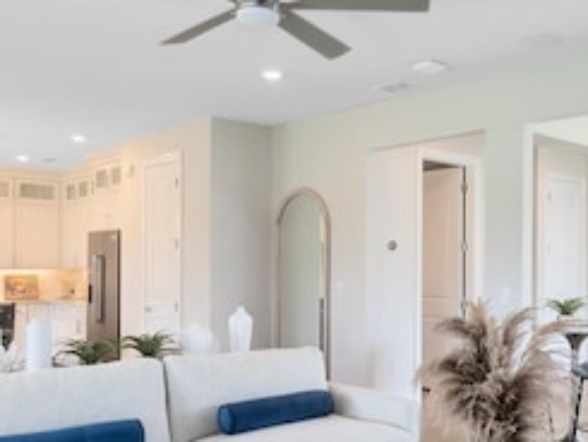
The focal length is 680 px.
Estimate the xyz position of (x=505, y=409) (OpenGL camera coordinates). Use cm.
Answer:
(65, -58, -198)

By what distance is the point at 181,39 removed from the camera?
3362 millimetres

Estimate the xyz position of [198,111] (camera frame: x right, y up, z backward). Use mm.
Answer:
(-828, 976, -6505)

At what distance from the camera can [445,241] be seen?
7229 mm

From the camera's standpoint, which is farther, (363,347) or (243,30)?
(363,347)

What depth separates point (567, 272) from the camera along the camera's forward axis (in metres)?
7.35

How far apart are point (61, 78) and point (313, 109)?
209 cm

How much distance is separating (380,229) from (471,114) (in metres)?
1.47

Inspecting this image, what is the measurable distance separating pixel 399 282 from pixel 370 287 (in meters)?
0.27

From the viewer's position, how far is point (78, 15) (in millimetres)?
4081

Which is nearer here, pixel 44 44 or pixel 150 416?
pixel 150 416

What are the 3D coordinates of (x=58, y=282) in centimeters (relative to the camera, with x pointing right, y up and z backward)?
(-339, -94, -1062)

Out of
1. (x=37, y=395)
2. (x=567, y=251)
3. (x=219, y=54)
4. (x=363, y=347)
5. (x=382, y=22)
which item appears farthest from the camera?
(x=567, y=251)

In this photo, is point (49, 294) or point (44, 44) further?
point (49, 294)

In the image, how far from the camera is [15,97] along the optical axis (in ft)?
19.9

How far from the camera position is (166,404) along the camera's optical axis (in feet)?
11.4

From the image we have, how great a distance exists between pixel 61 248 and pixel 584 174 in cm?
740

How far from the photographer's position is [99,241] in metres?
9.01

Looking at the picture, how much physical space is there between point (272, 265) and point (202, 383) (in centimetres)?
354

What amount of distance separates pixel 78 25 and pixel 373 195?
285 centimetres

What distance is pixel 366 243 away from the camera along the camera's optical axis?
6.15 m

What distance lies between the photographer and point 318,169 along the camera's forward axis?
6.63 meters

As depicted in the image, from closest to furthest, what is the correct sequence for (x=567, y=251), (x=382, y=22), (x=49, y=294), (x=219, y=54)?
(x=382, y=22) < (x=219, y=54) < (x=567, y=251) < (x=49, y=294)
